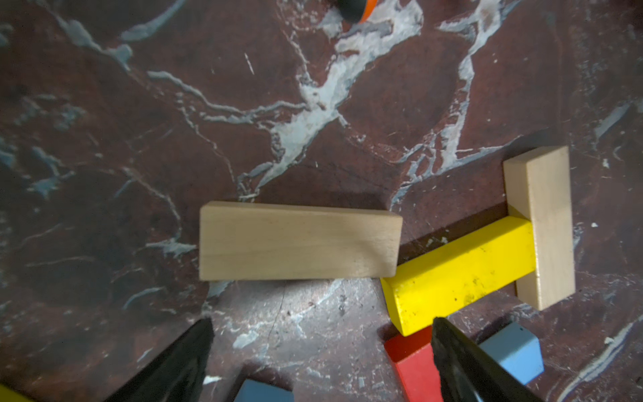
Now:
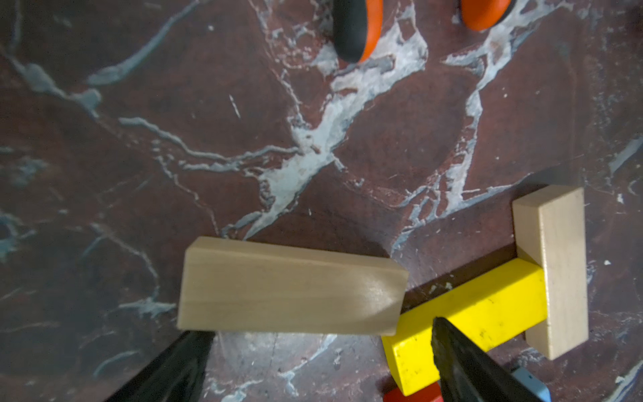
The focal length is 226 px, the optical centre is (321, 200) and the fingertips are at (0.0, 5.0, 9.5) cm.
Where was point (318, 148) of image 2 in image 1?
[323, 105]
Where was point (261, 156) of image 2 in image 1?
[272, 110]
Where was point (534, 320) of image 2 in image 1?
[523, 270]
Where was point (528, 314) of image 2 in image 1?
[518, 264]
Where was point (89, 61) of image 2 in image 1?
[122, 19]
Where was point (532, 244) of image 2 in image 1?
[521, 200]
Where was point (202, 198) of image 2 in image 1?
[220, 148]
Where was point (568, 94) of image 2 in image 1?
[554, 61]
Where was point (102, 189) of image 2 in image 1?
[133, 136]
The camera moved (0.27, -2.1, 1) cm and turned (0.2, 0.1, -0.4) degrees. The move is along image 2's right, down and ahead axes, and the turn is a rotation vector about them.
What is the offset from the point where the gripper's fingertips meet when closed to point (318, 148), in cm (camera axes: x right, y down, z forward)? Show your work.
In image 1: (323, 105)
Lens distortion: small
Corrected for the turn = (323, 105) rotated by (-0.2, -0.1, 0.4) degrees = (323, 106)
Shift in y = 106 - 148 = -42 px
Pixels from centre = 106 - 200 = -94 px
Depth = (focal length × move down - pixels from centre × move ahead) / shift = (226 × (-2.1) - (-94) × 1) / (-42) = (-474.6 - (-94)) / (-42) = -380.6 / (-42) = 9.1 cm
Right of the camera = (x - centre x) × depth / focal length = (318 - 321) × 9.1 / 226 = -0.1 cm
Down from the camera = (y - centre y) × depth / focal length = (148 - 200) × 9.1 / 226 = -2.1 cm
Offset = (right, down, depth) - fingertips = (-0.1, -2.1, 9.1) - (0.0, 5.0, 9.5) = (-0.1, -7.1, -0.4) cm
Would closing now pinch that exact spot? no
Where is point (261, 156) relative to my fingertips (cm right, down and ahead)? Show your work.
In image 1: (272, 110)
Lens distortion: small
Corrected for the turn = (272, 110) rotated by (-0.2, -0.1, 0.4) degrees = (272, 111)
Shift in y = 111 - 156 = -45 px
Pixels from centre = 111 - 200 = -89 px
Depth = (focal length × move down - pixels from centre × move ahead) / shift = (226 × (-2.1) - (-89) × 1) / (-45) = (-474.6 - (-89)) / (-45) = -385.6 / (-45) = 8.6 cm
Right of the camera = (x - centre x) × depth / focal length = (261 - 321) × 8.6 / 226 = -2.3 cm
Down from the camera = (y - centre y) × depth / focal length = (156 - 200) × 8.6 / 226 = -1.7 cm
Offset = (right, down, depth) - fingertips = (-2.3, -1.7, 8.6) - (0.0, 5.0, 9.5) = (-2.3, -6.7, -0.9) cm
Would closing now pinch that exact spot? no
